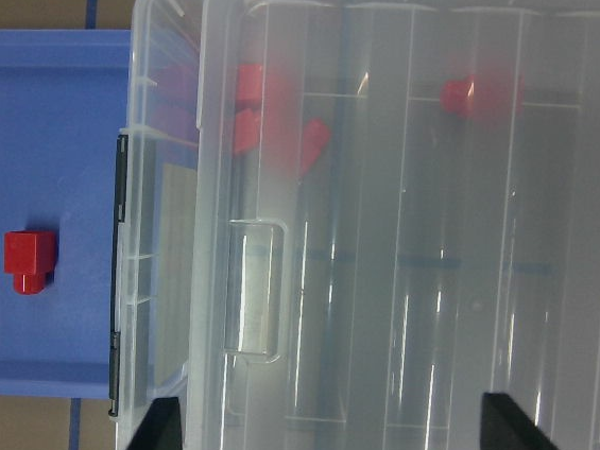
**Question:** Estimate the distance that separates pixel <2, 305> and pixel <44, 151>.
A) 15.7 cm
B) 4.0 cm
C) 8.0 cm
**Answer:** A) 15.7 cm

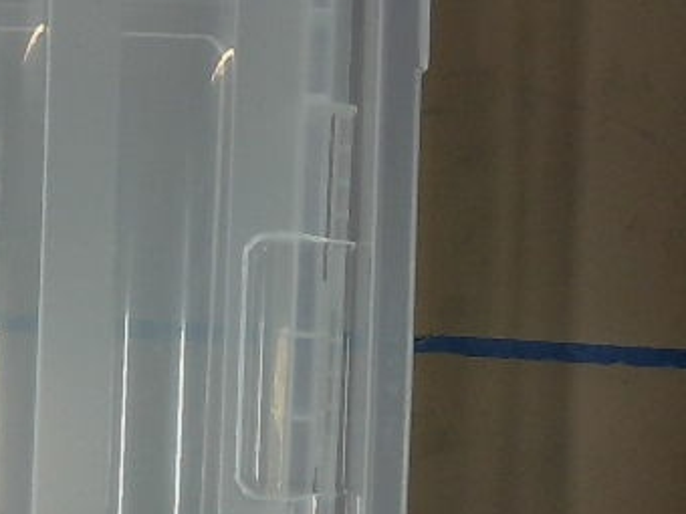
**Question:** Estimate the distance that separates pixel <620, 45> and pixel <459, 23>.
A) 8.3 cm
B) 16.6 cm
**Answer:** A) 8.3 cm

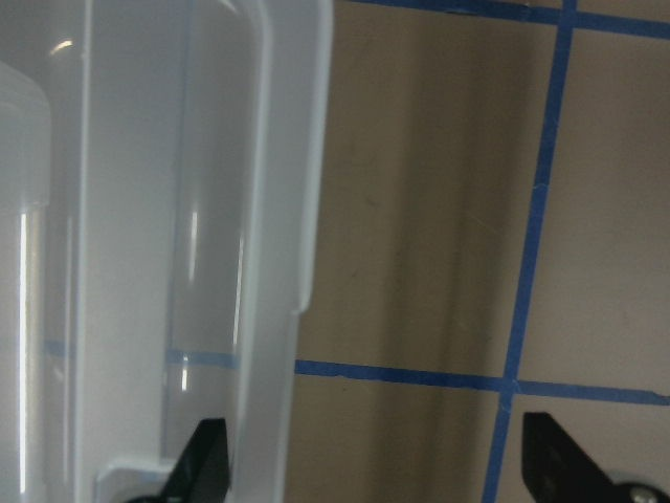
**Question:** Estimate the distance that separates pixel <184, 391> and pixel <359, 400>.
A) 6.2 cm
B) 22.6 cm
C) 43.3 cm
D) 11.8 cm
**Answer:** D) 11.8 cm

